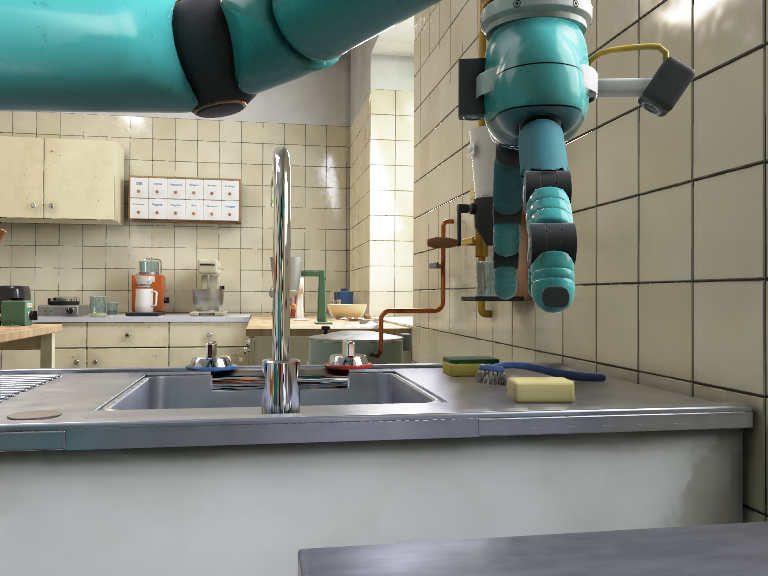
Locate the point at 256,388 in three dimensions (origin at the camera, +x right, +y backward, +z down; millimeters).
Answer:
(-157, -854, 124)

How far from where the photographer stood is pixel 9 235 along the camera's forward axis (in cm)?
468.3

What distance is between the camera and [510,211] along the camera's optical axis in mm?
440

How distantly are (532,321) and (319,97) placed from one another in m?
3.794

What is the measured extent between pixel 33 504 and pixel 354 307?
3139mm

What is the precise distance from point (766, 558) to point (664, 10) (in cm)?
88.5

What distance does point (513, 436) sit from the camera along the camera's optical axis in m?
0.870

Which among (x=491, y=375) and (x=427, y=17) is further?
(x=427, y=17)

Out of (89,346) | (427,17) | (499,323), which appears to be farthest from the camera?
(89,346)

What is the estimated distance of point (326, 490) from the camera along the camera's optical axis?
2.718 feet

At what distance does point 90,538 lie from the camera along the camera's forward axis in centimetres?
78.1

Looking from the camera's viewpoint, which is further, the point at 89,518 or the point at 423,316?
the point at 423,316

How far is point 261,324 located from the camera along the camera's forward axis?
3.282 m

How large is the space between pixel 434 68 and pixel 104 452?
2158 millimetres

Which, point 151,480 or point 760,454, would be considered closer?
point 151,480

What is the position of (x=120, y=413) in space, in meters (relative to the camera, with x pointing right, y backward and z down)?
(-0.329, -0.867, 0.157)

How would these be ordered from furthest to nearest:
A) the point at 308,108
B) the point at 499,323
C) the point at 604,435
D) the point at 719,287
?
the point at 308,108 → the point at 499,323 → the point at 719,287 → the point at 604,435

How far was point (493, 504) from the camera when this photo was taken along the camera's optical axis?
2.837 feet

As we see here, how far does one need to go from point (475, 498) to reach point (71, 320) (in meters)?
3.878

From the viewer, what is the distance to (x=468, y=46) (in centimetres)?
219.0

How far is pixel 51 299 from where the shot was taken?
4347mm

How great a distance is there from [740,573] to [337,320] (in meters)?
3.354

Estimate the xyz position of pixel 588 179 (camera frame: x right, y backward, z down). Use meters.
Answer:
(0.407, -1.380, -0.216)
